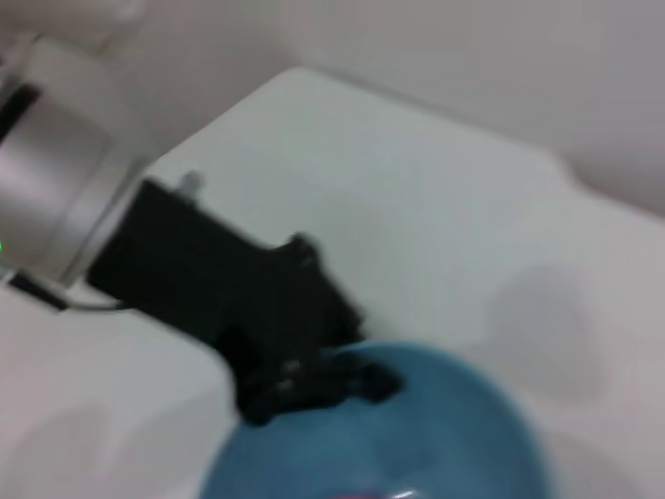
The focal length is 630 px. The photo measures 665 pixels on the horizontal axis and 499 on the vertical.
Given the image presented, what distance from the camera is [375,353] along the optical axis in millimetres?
339

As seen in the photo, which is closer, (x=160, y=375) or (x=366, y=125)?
(x=160, y=375)

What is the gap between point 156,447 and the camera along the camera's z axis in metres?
0.442

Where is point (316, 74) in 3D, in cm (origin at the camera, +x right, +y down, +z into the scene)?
(-2.7, -20.3, 72.5)

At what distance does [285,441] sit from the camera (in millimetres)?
367

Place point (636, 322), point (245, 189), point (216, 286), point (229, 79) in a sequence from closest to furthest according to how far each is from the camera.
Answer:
point (216, 286) < point (636, 322) < point (245, 189) < point (229, 79)

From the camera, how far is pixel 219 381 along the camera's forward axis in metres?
0.467

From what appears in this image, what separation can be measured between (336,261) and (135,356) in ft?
0.591

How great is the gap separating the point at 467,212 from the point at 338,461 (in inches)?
9.19

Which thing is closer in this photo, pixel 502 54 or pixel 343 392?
pixel 343 392

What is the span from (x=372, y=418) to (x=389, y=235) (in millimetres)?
193

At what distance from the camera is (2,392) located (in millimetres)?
535

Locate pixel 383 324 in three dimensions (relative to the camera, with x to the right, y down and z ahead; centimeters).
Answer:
(3.2, 5.4, 45.6)

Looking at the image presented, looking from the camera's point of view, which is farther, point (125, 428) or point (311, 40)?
point (311, 40)

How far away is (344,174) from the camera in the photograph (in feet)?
1.978

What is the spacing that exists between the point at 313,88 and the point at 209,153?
142mm

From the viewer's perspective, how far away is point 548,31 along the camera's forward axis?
423mm

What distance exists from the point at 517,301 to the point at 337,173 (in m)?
0.241

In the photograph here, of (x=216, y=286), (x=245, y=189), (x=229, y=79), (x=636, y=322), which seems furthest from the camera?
(x=229, y=79)

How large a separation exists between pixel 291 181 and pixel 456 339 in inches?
10.45

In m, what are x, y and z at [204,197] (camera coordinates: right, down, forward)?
(-0.140, -0.056, 0.651)

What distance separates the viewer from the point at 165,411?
46.3 cm

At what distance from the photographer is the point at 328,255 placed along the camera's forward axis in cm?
52.7
